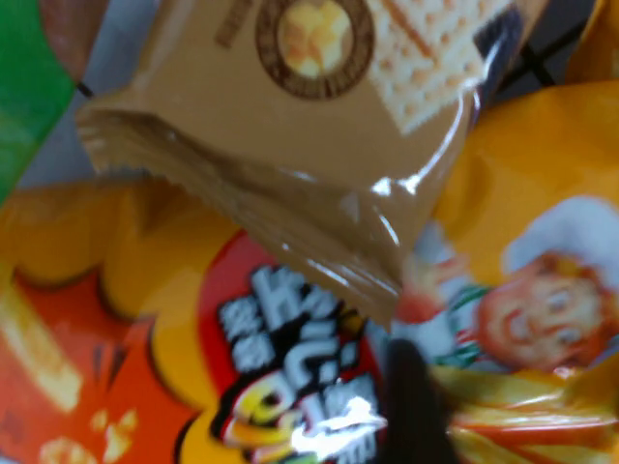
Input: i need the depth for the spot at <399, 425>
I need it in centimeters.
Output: 8.1
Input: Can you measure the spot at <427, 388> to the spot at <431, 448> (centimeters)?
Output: 1.6
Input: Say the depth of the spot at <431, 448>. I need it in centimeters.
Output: 7.6
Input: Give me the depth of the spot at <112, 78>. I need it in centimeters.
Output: 16.5
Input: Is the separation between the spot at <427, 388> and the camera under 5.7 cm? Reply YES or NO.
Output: NO
